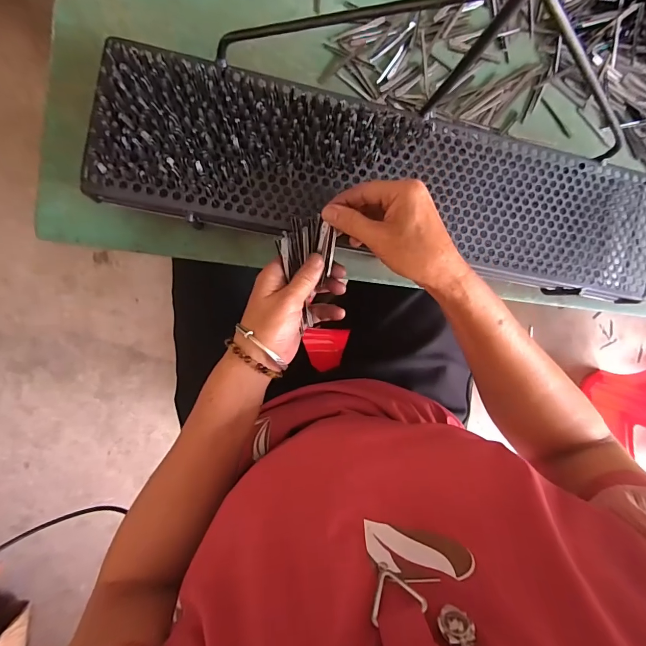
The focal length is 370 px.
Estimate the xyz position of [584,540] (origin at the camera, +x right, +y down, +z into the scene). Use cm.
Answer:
(15.3, 12.7, 21.8)

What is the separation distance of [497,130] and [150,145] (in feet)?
1.311

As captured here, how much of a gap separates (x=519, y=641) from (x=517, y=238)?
34.7 centimetres

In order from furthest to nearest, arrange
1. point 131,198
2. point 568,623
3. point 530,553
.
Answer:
point 131,198, point 530,553, point 568,623

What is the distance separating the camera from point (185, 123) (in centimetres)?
33.0

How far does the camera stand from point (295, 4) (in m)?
0.409

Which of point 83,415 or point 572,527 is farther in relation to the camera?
point 83,415

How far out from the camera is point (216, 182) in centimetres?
34.6

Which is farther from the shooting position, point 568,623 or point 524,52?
point 524,52

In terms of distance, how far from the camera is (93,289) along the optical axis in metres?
0.984

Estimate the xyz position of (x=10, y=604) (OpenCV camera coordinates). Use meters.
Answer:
(-0.827, 0.746, 1.040)

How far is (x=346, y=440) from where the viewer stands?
30.2 centimetres

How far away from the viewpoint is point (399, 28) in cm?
42.0

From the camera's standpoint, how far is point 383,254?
0.303 m

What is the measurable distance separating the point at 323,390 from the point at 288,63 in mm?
377

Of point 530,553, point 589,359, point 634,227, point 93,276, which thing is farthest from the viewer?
point 589,359

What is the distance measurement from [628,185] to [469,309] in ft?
0.951

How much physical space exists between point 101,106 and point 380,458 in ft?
1.218

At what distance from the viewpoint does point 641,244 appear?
1.353 ft

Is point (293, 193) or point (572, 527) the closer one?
point (572, 527)

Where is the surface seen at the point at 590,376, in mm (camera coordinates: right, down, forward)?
(866, 172, 1180)

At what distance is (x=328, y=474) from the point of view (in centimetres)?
26.8

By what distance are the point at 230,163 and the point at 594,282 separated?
1.354 ft
